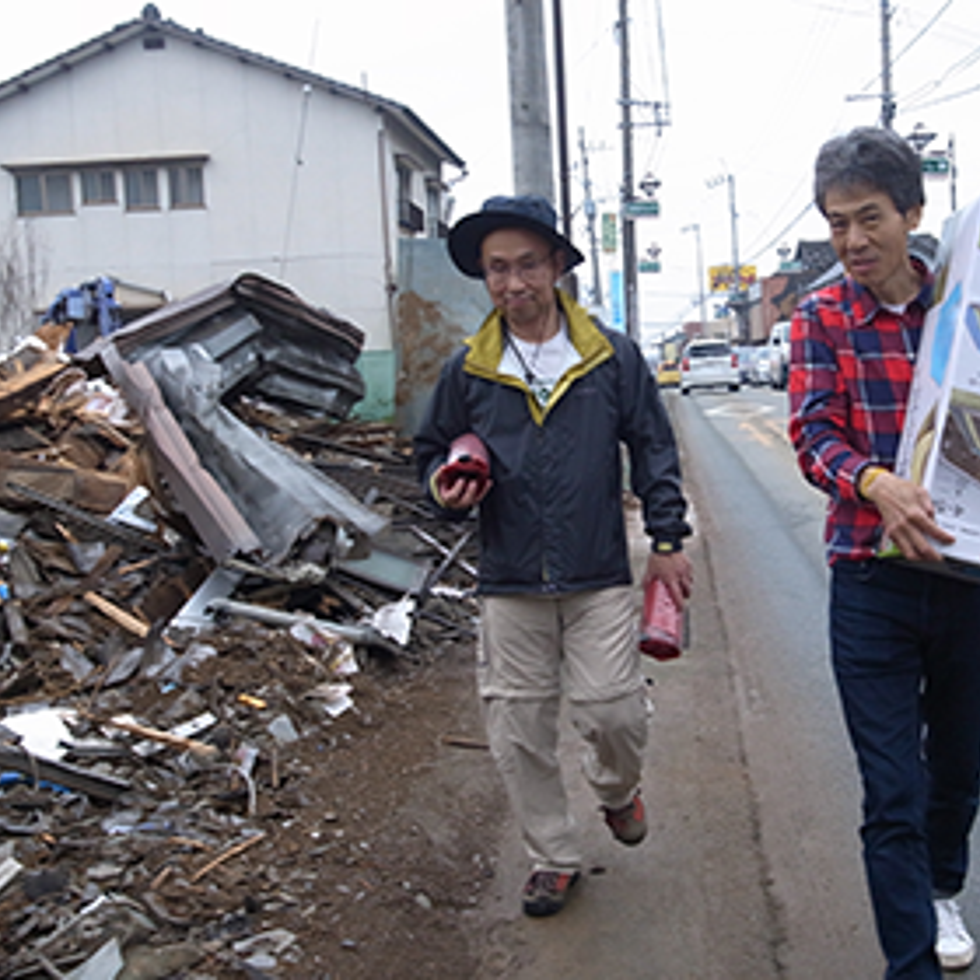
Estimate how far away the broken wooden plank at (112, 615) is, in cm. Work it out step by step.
Edge pixels: (84, 593), (148, 635)
Physical size ≈ 37.7 cm
Size in pixels = √((148 − 84)² + (635 − 593)²) = 77 px
Focal length ≈ 1170 px
Distance from the camera = focal length × physical size / size in pixels = 1170 × 37.7 / 77 = 572.8 cm
